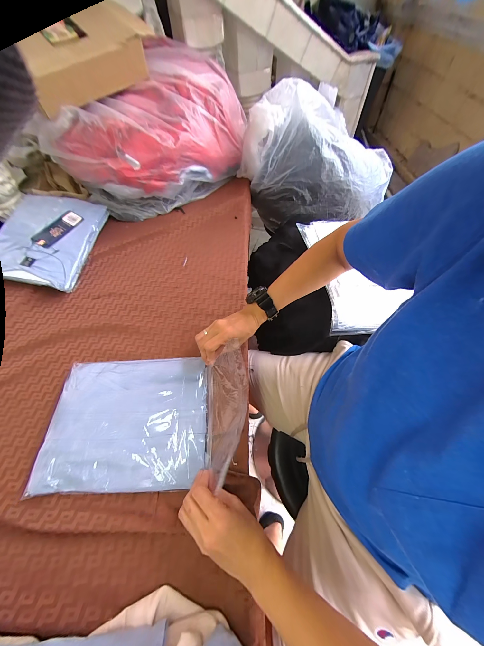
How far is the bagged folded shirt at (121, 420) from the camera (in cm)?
38.6
